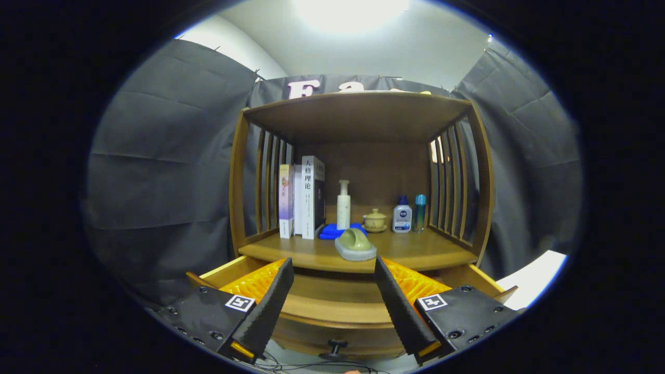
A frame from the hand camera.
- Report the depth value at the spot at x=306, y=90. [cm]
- 124.8 cm
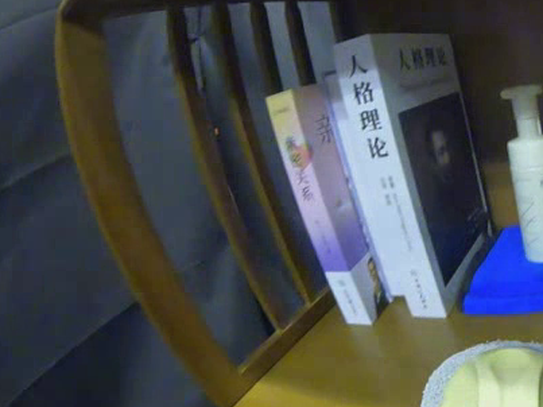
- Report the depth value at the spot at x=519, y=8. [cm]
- 36.0 cm
